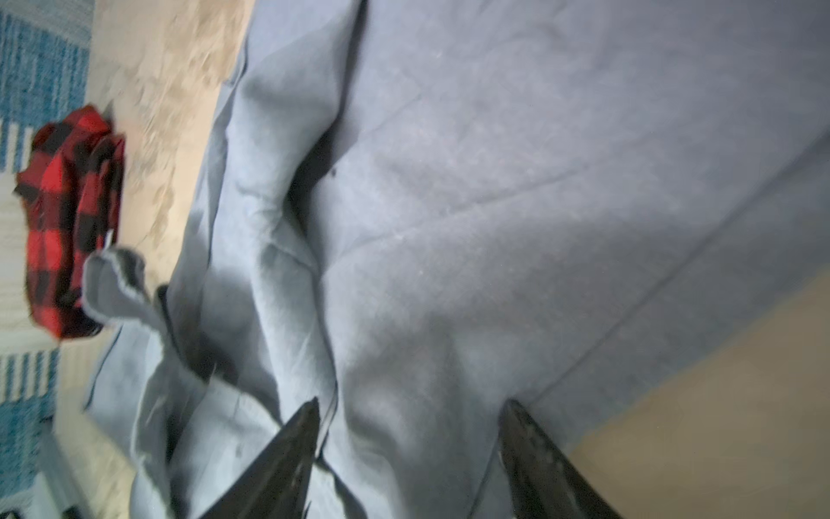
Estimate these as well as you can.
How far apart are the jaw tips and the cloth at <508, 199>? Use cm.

7.5 cm

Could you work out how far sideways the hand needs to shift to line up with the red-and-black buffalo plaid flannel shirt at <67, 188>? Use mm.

Left by 350 mm

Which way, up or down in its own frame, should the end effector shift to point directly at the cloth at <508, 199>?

Up

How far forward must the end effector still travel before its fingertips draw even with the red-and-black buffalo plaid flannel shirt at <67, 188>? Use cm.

23.9 cm

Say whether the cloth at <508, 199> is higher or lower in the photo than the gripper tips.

Higher

